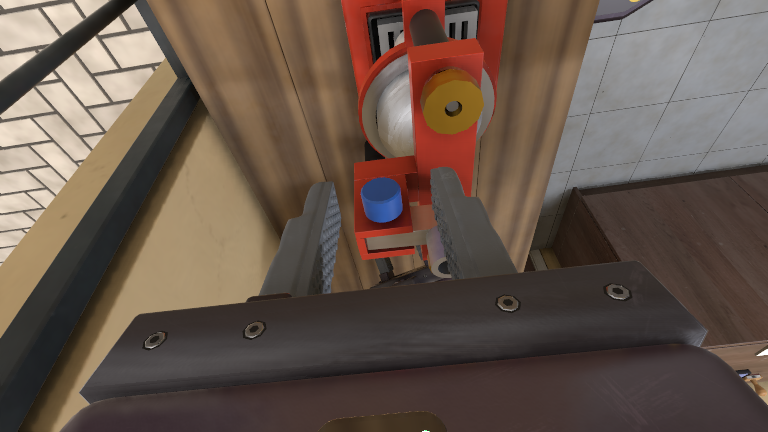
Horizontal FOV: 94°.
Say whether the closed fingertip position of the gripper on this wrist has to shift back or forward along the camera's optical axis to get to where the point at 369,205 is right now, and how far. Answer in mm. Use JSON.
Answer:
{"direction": "forward", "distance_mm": 30}

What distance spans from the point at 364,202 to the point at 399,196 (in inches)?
0.76

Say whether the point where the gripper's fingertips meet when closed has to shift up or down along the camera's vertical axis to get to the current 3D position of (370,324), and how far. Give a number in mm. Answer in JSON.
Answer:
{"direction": "down", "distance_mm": 31}

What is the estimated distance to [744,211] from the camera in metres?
1.48

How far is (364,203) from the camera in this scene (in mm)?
196

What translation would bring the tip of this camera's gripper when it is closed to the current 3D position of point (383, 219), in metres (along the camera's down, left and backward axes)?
(0.012, 0.000, -0.035)

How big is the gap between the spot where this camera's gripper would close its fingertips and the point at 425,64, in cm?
7.0

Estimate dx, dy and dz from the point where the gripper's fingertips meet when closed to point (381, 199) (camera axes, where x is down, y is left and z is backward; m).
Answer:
(0.001, 0.001, -0.027)

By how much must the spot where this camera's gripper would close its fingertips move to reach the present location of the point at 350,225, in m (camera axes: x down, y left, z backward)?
(0.027, 0.060, -0.483)

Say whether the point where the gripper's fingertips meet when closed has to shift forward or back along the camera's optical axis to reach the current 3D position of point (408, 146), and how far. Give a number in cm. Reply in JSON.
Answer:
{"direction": "forward", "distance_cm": 11.0}

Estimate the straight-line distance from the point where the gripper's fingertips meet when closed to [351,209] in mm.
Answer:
456

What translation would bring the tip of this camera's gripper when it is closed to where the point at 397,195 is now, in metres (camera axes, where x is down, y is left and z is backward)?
(-0.001, -0.007, -0.029)

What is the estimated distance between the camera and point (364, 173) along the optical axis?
235mm

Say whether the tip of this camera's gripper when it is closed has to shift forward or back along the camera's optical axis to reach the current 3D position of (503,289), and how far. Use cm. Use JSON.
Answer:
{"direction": "back", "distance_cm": 9.1}

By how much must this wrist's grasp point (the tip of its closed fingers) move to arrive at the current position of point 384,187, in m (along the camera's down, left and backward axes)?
(-0.006, 0.000, -0.034)

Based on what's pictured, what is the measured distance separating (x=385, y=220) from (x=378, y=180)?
0.91 inches

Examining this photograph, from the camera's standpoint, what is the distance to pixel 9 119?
1.29 m

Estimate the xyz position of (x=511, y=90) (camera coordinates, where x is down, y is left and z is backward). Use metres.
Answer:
(-0.164, -0.166, -0.469)

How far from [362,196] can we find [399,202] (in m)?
0.02

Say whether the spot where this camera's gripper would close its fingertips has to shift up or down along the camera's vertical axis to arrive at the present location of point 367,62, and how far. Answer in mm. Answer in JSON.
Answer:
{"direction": "up", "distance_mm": 163}
